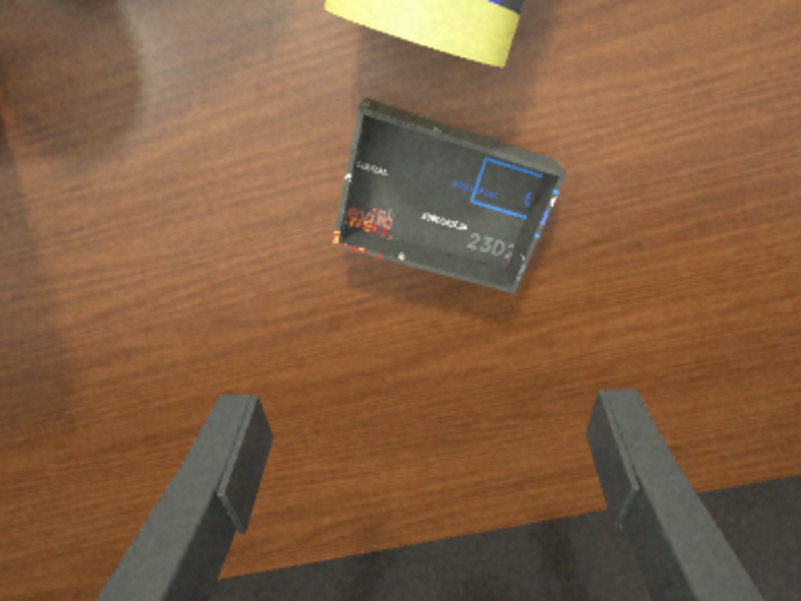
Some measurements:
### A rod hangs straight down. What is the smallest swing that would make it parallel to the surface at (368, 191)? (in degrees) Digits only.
90

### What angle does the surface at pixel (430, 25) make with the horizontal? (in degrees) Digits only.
5

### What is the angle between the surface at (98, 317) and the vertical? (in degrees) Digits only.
90

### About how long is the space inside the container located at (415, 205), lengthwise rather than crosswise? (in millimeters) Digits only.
81

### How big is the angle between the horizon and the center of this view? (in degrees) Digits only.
61

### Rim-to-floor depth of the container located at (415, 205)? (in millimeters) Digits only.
22

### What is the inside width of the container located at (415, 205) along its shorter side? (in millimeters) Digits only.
53

